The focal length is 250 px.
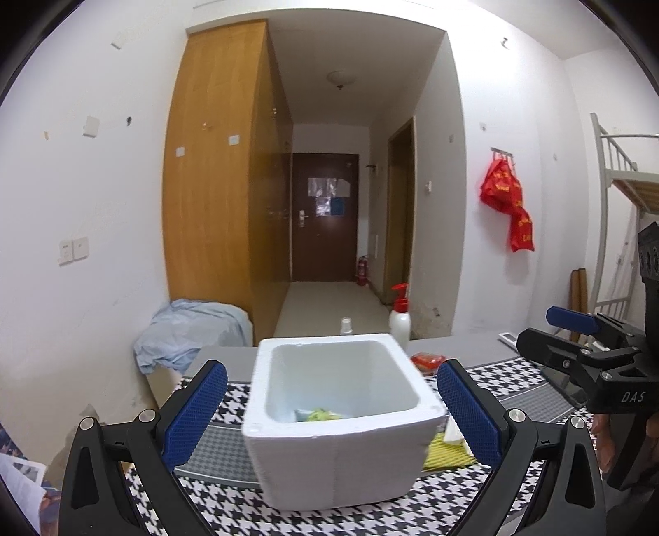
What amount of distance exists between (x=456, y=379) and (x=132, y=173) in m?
1.50

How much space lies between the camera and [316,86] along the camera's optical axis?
85.45 inches

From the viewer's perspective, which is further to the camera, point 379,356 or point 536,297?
point 536,297

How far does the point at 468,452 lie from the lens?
0.27 metres

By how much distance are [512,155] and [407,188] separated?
1.41 metres

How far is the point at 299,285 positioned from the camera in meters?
3.90

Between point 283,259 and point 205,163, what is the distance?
1.86 m

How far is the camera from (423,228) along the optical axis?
195.3cm

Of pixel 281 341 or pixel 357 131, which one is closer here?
pixel 281 341

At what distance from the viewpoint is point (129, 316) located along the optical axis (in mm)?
996

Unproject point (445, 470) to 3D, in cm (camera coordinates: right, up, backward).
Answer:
(16.3, -26.3, -26.5)

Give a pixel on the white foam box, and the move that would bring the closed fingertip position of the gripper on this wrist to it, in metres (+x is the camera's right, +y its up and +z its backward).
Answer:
[338,462], offset (0.006, -0.122, -0.057)

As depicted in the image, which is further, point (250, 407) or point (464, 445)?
point (464, 445)

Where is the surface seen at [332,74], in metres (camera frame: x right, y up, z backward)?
(0.010, 2.111, -1.869)

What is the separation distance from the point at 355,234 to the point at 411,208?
171.0cm

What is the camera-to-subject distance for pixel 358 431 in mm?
179

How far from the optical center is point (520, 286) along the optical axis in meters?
1.47

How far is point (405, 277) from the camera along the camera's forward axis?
2.71 m
